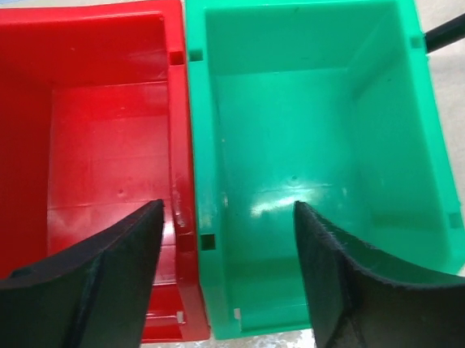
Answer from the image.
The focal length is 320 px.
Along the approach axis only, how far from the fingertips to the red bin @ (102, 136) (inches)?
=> ~3.1 in
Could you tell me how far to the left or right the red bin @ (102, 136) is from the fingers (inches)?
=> left by 3.7 in
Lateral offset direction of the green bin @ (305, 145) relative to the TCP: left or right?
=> right
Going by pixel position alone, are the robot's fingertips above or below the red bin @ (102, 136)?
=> below
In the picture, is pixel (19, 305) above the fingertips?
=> no
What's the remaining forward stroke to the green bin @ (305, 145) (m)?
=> ~0.074 m
